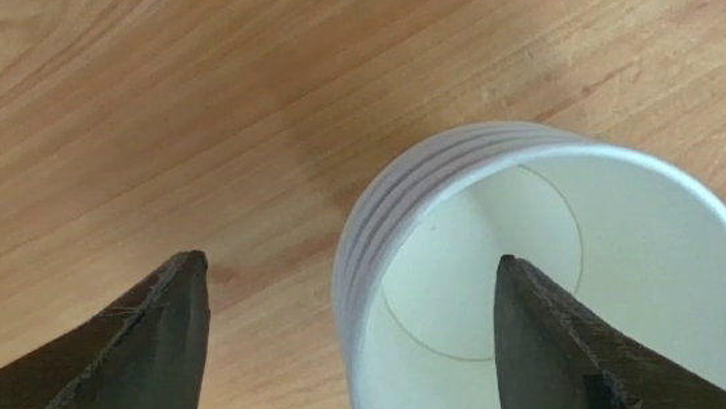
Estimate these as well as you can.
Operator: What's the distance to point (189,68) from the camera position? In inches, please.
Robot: Approximately 12.1 in.
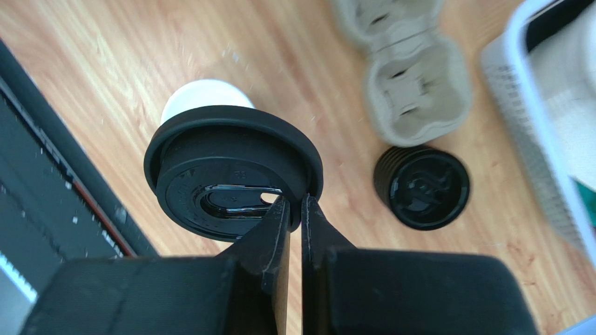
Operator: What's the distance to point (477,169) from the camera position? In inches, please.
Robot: Approximately 15.7 in.
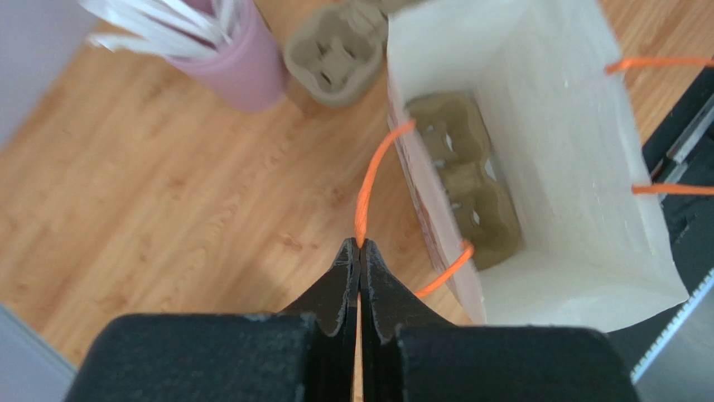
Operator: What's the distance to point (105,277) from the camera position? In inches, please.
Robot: Approximately 19.8 in.
